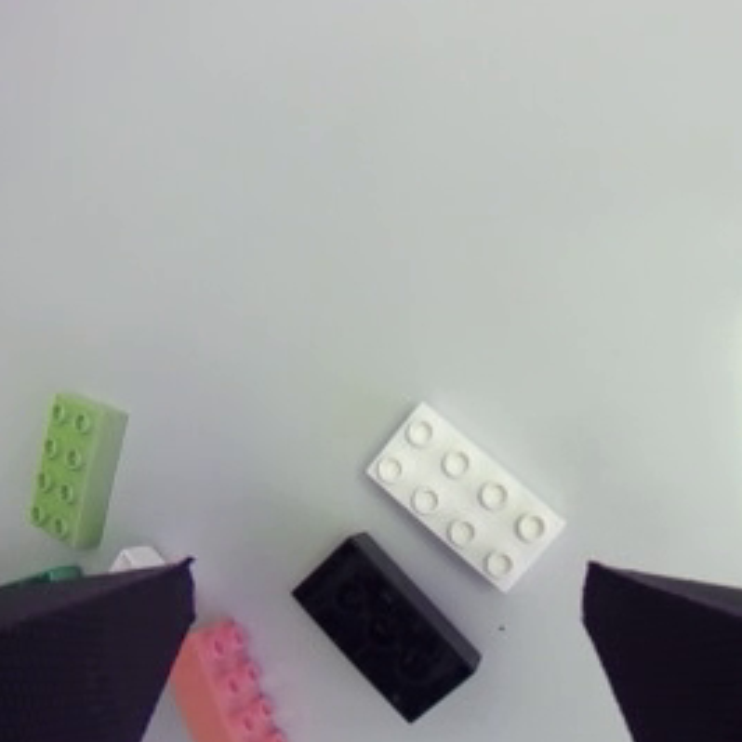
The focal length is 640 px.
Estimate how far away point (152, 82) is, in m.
0.281
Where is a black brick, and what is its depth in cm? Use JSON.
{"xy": [400, 626], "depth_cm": 20.7}
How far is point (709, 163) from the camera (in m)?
0.208
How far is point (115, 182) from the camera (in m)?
0.281
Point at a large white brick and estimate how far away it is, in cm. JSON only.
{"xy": [467, 492], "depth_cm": 20.7}
